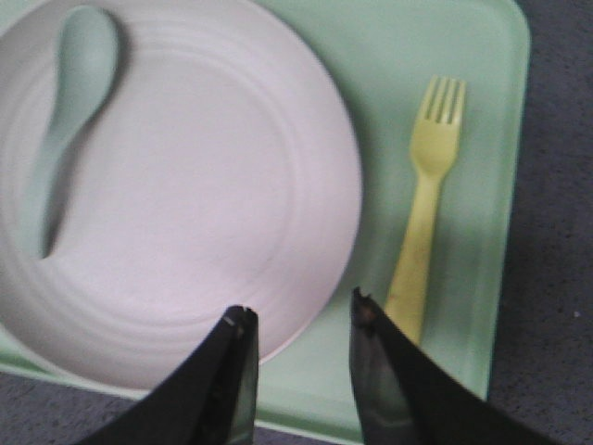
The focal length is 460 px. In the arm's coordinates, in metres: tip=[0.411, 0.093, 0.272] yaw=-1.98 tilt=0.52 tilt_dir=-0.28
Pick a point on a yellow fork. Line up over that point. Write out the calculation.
Yellow fork: pixel (435, 136)
Going straight down, the gripper lands at: (321, 309)
Gap right in the picture ≈ 0.067 m
Gap up in the picture ≈ 0.094 m
Picture right, in the arm's axes = (cos(yaw), sin(yaw)) = (cos(-1.98), sin(-1.98)) = (-0.398, -0.917)
Picture up, in the arm's axes = (-sin(yaw), cos(yaw)) = (0.917, -0.398)
Move = gap right × picture right + gap up × picture up = 0.067 × (-0.398, -0.917) + 0.094 × (0.917, -0.398) = (0.060, -0.099) m
Target = tip + move = (0.411, 0.093) + (0.060, -0.099) = (0.471, -0.006) m
Distance to move = √(0.060² + (-0.099)²) = 0.116 m
Already lined up (within 0.02 m)? 0.116 ≥ 0.02, so no
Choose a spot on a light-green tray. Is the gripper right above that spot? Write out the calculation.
Light-green tray: pixel (382, 48)
Going straight down, the gripper lands at: (321, 309)
Gap right in the picture ≈ 0.039 m
Gap up in the picture ≈ 0.148 m
Picture right, in the arm's axes = (cos(yaw), sin(yaw)) = (cos(-1.98), sin(-1.98)) = (-0.398, -0.917)
Picture up, in the arm's axes = (-sin(yaw), cos(yaw)) = (0.917, -0.398)
Move = gap right × picture right + gap up × picture up = 0.039 × (-0.398, -0.917) + 0.148 × (0.917, -0.398) = (0.120, -0.095) m
Target = tip + move = (0.411, 0.093) + (0.120, -0.095) = (0.531, -0.002) m
Distance to move = √(0.120² + (-0.095)²) = 0.153 m
Lined up (within 0.02 m)? 0.153 ≥ 0.02, so no
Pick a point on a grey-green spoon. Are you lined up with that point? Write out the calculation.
Grey-green spoon: pixel (89, 39)
Going straight down, the gripper lands at: (321, 309)
Gap right in the picture ≈ -0.128 m
Gap up in the picture ≈ 0.154 m
Picture right, in the arm's axes = (cos(yaw), sin(yaw)) = (cos(-1.98), sin(-1.98)) = (-0.398, -0.917)
Picture up, in the arm's axes = (-sin(yaw), cos(yaw)) = (0.917, -0.398)
Move = gap right × picture right + gap up × picture up = -0.128 × (-0.398, -0.917) + 0.154 × (0.917, -0.398) = (0.192, 0.056) m
Target = tip + move = (0.411, 0.093) + (0.192, 0.056) = (0.603, 0.149) m
Distance to move = √(0.192² + 0.056²) = 0.200 m
Lined up (within 0.02 m)? 0.200 ≥ 0.02, so no
